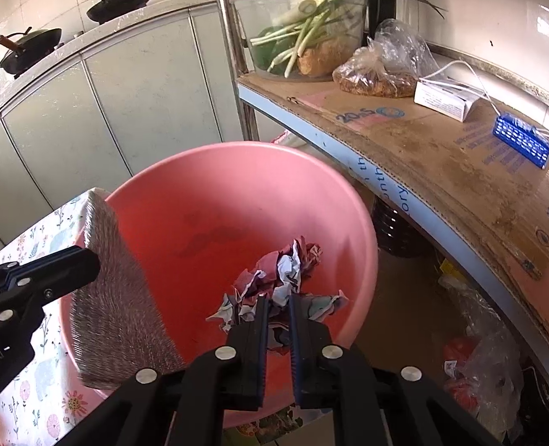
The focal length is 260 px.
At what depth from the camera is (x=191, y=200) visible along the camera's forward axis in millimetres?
255

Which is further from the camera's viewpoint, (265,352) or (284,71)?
(284,71)

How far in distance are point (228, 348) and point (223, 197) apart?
19.8cm

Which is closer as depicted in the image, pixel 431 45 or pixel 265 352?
pixel 265 352

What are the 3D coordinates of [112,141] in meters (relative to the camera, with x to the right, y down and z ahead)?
(-0.597, -0.309, 0.788)

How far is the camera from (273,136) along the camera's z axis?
1105 mm

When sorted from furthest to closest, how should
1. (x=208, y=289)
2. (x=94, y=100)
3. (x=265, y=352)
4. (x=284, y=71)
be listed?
(x=94, y=100) → (x=284, y=71) → (x=208, y=289) → (x=265, y=352)

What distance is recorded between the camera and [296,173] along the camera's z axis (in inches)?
8.34

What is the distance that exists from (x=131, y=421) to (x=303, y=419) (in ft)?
0.945

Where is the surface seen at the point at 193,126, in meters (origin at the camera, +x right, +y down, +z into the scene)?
(-0.310, -0.374, 0.920)

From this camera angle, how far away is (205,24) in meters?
0.678

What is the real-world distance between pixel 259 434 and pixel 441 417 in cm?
29.1

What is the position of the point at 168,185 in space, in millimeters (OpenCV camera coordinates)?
(-102, -37, 234)

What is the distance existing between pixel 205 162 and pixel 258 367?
0.658ft

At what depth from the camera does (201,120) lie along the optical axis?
91.7cm

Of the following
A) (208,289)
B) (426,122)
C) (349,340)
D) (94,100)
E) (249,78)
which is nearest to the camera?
(349,340)

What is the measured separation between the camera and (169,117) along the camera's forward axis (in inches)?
33.42

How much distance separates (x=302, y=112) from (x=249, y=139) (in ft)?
0.948

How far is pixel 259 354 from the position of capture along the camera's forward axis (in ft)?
0.260

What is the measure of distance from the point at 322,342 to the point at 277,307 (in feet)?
0.119

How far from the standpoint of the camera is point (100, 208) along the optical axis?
13.1 cm

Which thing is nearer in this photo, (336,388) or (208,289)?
(336,388)

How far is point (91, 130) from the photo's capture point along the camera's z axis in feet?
2.360
